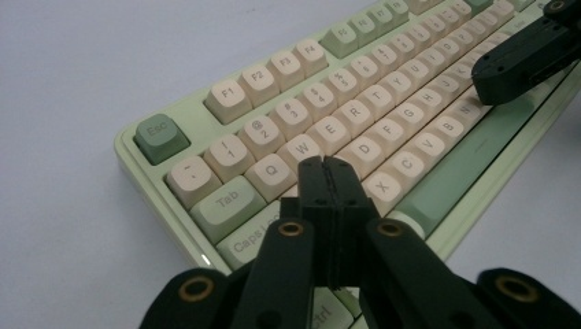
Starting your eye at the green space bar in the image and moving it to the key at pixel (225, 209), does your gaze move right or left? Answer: left
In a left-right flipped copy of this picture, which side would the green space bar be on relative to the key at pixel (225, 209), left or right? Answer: left
